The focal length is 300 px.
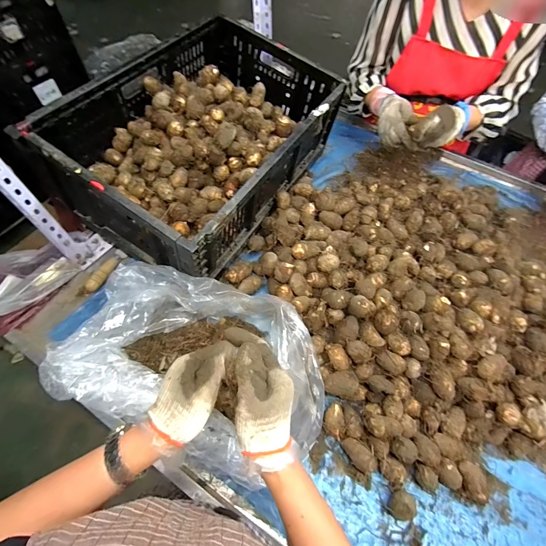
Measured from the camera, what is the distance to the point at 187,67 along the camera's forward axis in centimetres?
78.1

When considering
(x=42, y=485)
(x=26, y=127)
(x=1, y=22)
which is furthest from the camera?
(x=1, y=22)

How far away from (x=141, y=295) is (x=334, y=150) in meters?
0.703

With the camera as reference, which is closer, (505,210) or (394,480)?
(394,480)

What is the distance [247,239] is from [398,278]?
347 millimetres

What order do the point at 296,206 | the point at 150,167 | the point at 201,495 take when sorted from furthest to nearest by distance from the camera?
the point at 296,206 > the point at 150,167 > the point at 201,495

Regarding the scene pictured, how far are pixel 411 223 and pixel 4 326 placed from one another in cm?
90.9

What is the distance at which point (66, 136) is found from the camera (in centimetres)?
61.8

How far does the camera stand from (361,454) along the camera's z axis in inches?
20.01

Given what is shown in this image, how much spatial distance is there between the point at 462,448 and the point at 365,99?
84.4 centimetres

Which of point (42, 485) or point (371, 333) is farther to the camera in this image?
point (371, 333)

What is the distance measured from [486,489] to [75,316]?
823mm

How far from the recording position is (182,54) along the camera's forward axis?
745mm

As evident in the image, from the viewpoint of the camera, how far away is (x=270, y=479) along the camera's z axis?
1.052 ft

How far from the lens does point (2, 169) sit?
49.3cm

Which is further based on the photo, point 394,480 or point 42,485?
point 394,480

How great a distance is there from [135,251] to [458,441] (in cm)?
73.4

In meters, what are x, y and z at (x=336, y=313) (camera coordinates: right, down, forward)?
(0.125, 0.079, 0.592)

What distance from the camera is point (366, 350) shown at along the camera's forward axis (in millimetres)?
558

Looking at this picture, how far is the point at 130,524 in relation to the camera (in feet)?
0.874

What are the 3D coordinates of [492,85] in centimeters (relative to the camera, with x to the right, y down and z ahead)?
(55.4, -47.4, 76.8)

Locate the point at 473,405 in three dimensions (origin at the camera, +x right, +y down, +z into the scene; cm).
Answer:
(35.5, 23.5, 53.9)

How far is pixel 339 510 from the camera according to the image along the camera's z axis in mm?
496
